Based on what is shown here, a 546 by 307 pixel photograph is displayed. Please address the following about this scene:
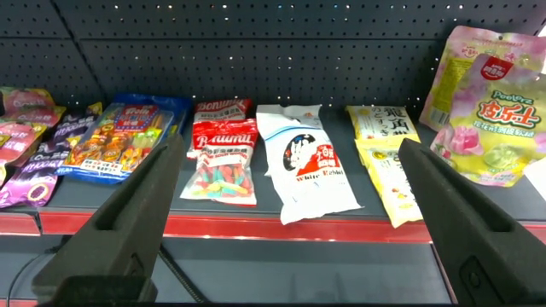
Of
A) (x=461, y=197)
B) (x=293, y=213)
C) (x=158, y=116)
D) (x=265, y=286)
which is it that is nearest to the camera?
(x=461, y=197)

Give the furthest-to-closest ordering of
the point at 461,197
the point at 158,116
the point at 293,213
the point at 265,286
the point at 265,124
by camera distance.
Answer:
the point at 265,286 → the point at 158,116 → the point at 265,124 → the point at 293,213 → the point at 461,197

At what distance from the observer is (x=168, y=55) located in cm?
53.1

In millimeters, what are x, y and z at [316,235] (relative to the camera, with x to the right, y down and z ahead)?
(67, 120, 429)

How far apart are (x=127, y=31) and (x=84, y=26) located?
0.077m

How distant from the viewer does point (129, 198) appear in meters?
0.090

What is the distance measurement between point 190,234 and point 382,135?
383 millimetres

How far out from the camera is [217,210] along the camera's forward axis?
425 mm

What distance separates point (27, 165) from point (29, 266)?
1.198 feet

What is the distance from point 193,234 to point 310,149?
0.740ft

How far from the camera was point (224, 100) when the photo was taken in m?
0.584

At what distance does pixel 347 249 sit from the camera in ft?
2.498

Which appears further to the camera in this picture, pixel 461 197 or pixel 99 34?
pixel 99 34

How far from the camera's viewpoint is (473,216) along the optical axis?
83mm

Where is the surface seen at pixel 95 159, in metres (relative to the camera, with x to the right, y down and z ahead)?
(-0.293, 0.004, 0.458)

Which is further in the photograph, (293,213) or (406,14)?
(406,14)

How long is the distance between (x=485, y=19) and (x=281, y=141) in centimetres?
40.5

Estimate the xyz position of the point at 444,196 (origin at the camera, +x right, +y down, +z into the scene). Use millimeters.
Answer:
(57, 13, 93)

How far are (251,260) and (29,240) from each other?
59.7cm

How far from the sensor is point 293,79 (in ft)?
1.837

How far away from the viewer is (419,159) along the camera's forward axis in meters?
0.110

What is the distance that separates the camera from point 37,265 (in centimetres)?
70.4

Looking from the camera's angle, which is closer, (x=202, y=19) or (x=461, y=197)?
(x=461, y=197)
